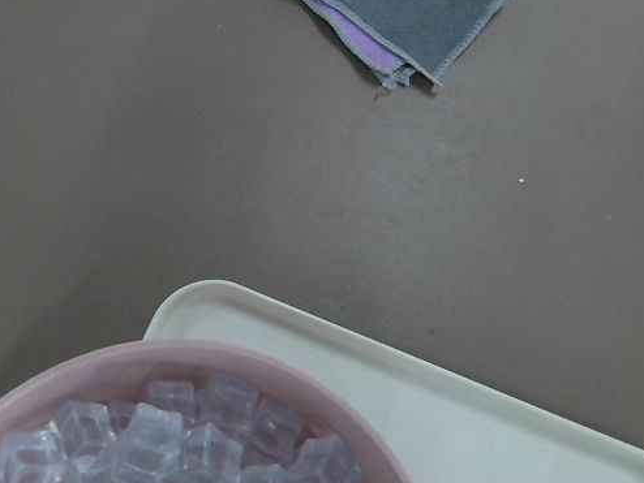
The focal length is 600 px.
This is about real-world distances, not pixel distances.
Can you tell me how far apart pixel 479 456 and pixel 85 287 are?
238 mm

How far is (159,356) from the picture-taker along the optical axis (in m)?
0.246

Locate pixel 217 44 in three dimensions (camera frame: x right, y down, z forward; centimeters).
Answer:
(-7.0, -13.1, 39.9)

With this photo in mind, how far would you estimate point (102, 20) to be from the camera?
0.390 meters

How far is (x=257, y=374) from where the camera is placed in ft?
0.837

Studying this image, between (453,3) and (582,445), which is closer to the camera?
(582,445)

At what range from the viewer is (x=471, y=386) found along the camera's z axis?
343 millimetres

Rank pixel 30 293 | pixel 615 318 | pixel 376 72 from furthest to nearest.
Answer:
pixel 376 72
pixel 615 318
pixel 30 293

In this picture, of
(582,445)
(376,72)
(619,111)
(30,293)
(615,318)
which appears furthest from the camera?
(619,111)

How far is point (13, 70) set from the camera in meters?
0.368

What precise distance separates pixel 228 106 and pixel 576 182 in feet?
0.774

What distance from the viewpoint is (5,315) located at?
1.048 feet

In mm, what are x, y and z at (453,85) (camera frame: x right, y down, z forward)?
(90, -108, 421)

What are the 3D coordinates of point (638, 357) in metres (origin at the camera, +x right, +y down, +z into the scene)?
(0.191, 0.070, 0.376)

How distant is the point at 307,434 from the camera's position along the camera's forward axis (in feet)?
0.869

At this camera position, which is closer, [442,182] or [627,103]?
[442,182]

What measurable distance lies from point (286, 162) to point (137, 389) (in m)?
0.177

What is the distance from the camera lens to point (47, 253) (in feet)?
1.098

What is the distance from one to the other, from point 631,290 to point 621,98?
14.4 cm

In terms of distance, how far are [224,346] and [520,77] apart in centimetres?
30.2

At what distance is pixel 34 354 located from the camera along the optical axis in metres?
0.315

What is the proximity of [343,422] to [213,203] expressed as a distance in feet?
0.546
